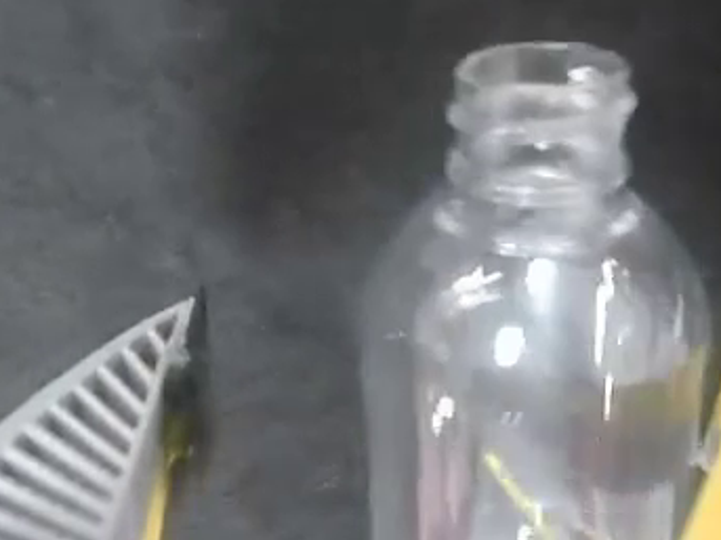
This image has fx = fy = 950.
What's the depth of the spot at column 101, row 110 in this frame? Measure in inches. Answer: 5.1
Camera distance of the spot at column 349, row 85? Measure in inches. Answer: 5.0
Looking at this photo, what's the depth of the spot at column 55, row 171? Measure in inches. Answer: 5.2
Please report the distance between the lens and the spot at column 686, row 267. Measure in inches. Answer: 5.3
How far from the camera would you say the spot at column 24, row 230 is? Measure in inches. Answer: 5.4
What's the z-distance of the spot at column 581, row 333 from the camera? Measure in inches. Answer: 4.7
